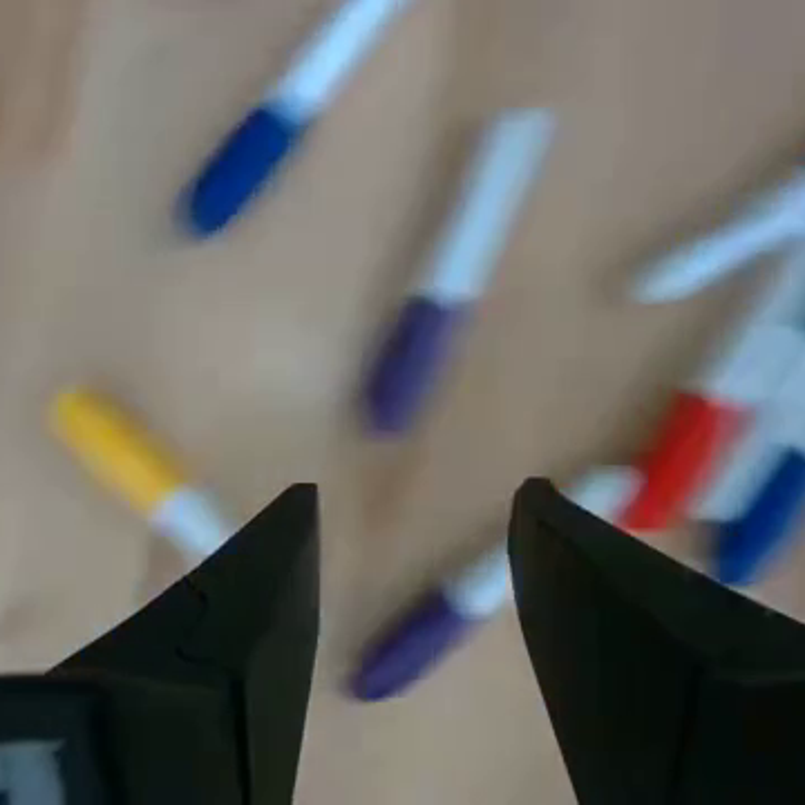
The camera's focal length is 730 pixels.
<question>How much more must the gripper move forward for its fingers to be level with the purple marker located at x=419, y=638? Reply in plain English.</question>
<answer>The axial distance from the jaws to the purple marker located at x=419, y=638 is 5.4 centimetres.</answer>
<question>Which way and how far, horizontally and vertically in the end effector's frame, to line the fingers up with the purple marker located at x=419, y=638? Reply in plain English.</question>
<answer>To line the gripper up with the purple marker located at x=419, y=638 in its own frame, it should move 0.5 centimetres to the right and 6.4 centimetres down.</answer>
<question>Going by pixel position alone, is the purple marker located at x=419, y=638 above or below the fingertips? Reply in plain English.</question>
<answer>The purple marker located at x=419, y=638 appears below the fingertips in the camera image.</answer>
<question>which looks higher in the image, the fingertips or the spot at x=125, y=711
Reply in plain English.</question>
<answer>The fingertips are higher in the image.</answer>
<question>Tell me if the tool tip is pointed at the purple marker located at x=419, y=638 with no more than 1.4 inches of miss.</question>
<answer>no</answer>
